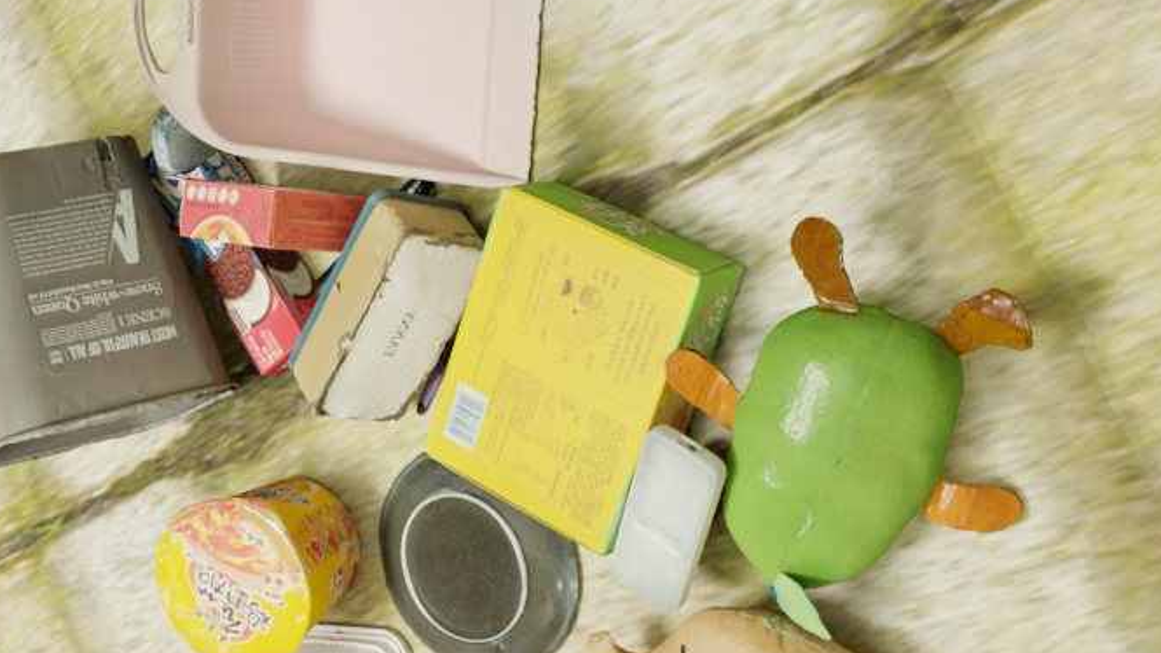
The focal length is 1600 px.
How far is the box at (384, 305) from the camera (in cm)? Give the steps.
Edge pixels: (436, 199), (340, 419)
Real size across the view: about 17.2 cm
Apparent size = sqrt((436 - 340)^2 + (419 - 199)^2) = 240 px
Distance from the camera = focal length * real size / apparent size = 1600 * 17.2 / 240 = 114.7 cm
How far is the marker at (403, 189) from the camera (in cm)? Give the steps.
Edge pixels: (316, 287), (436, 182)
Real size across the view: about 11.9 cm
Apparent size = sqrt((436 - 316)^2 + (287 - 182)^2) = 159 px
Distance from the camera = focal length * real size / apparent size = 1600 * 11.9 / 159 = 119.7 cm
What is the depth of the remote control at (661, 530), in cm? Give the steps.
Edge pixels: (692, 439), (641, 600)
Real size across the view: about 10.8 cm
Apparent size = sqrt((692 - 641)^2 + (600 - 439)^2) = 169 px
Distance from the camera = focal length * real size / apparent size = 1600 * 10.8 / 169 = 102.2 cm
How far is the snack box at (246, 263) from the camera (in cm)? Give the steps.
Edge pixels: (151, 153), (285, 370)
Real size across the view: about 20.0 cm
Apparent size = sqrt((285 - 151)^2 + (370 - 153)^2) = 255 px
Distance from the camera = focal length * real size / apparent size = 1600 * 20.0 / 255 = 125.5 cm
